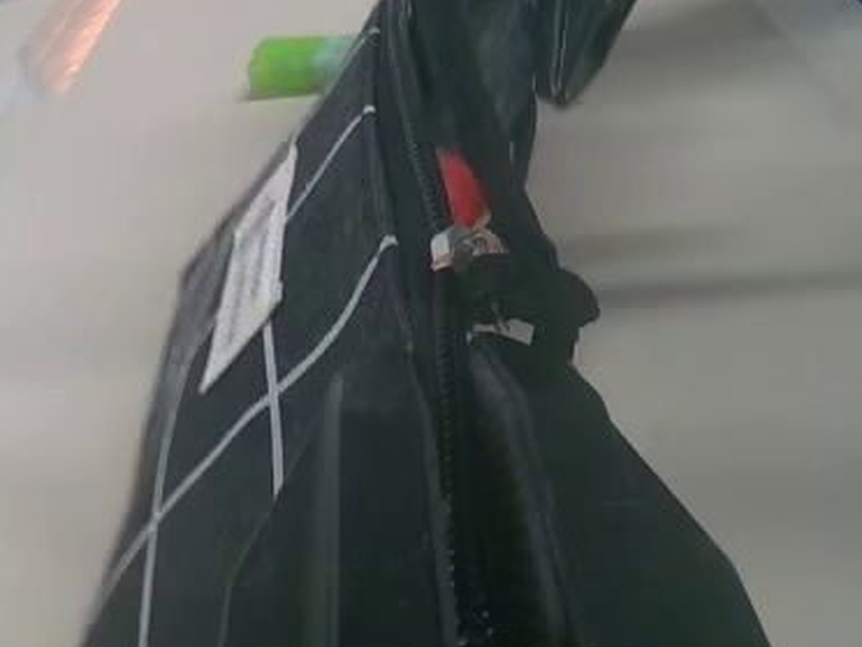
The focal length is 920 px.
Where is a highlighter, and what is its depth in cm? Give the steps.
Position in the image: (307, 61)
Opposite edges: (300, 35), (300, 96)
Apparent size = 96 - 35 = 61 px
True size ≈ 2.5 cm
Depth = focal length · true size / apparent size = 920 · 2.5 / 61 = 37.7 cm
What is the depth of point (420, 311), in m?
0.096
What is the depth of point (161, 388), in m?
0.259
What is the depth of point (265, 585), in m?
0.065
